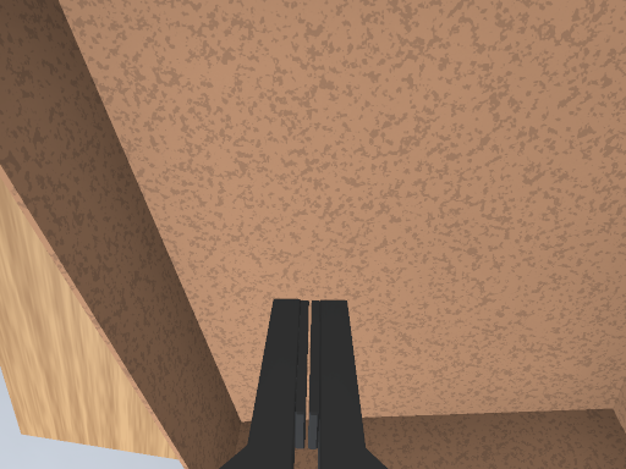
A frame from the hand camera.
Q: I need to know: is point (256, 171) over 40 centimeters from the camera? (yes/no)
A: No
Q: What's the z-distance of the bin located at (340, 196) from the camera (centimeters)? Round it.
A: It's roughly 19 centimeters from the lens.
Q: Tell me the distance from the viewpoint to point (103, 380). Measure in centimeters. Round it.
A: The camera is 29 centimeters from point (103, 380).
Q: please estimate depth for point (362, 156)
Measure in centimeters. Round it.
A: Maybe 18 centimeters.
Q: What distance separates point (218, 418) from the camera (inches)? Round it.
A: It's roughly 10 inches from the lens.
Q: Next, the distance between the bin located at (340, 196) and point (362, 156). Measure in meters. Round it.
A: I get 0.02 meters.
